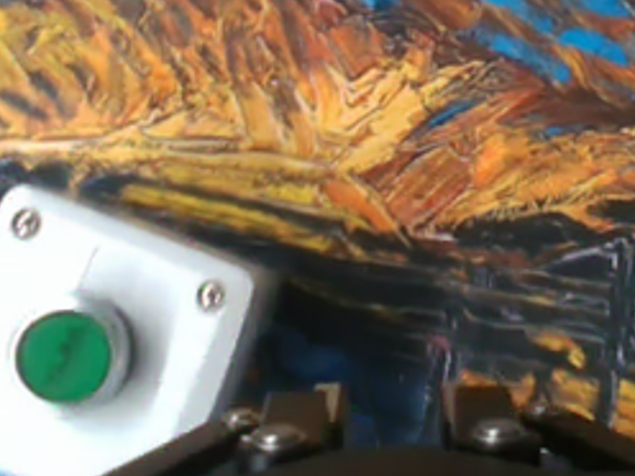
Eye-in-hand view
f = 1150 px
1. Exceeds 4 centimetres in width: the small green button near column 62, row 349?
No
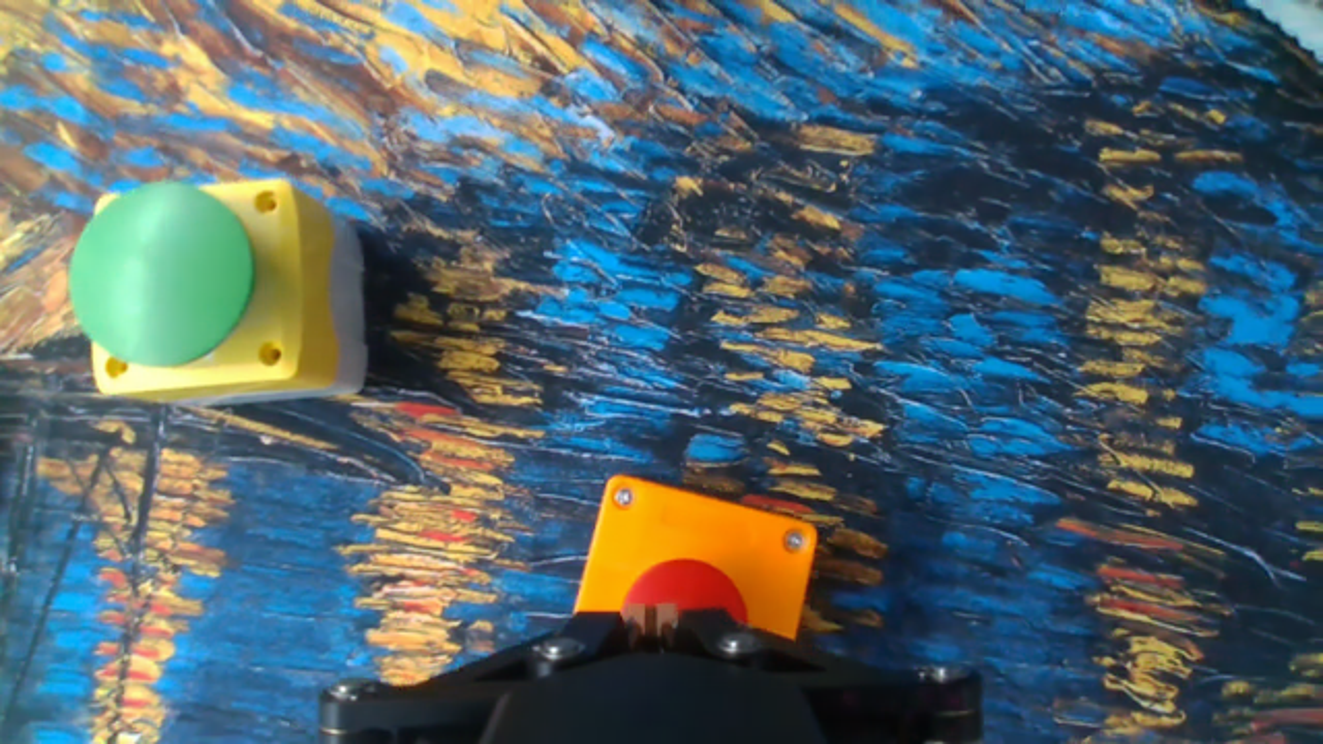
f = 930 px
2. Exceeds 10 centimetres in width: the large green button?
No
